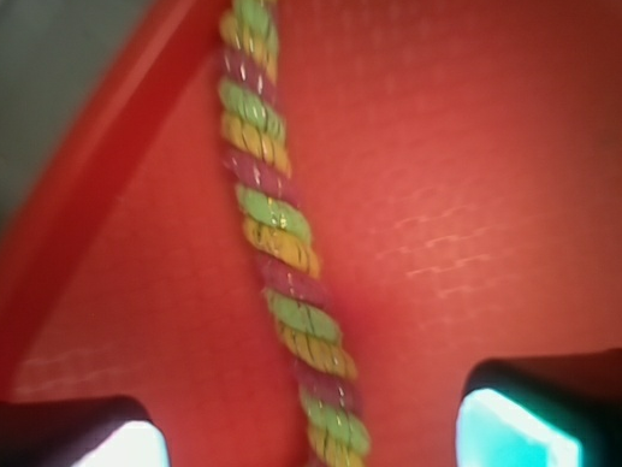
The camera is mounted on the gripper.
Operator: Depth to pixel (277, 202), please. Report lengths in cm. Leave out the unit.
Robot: 11.2
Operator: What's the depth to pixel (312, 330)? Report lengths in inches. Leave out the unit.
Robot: 4.3
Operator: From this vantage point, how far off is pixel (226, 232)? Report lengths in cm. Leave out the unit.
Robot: 11.8
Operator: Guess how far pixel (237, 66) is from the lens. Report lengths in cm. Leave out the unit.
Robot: 11.6
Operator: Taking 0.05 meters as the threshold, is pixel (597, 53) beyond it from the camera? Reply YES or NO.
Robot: YES
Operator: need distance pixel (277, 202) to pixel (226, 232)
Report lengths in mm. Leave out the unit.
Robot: 18
